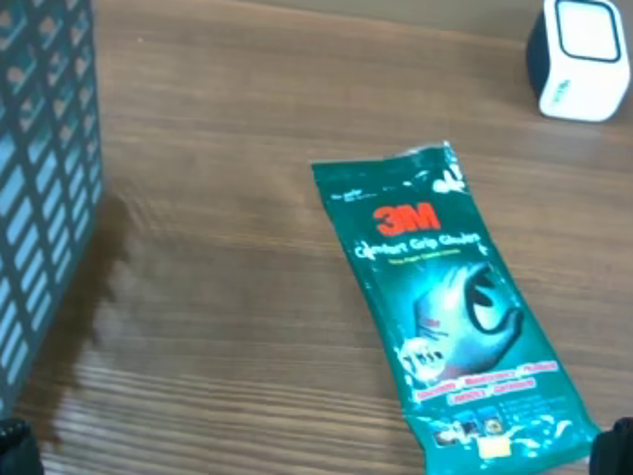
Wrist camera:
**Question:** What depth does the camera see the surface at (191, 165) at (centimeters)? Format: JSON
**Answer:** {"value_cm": 53.0}

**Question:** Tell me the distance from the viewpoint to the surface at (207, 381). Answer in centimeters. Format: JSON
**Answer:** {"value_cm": 40.5}

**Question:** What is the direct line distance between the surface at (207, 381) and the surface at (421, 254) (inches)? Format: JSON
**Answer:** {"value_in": 7.7}

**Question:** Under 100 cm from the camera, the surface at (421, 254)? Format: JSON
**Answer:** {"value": true}

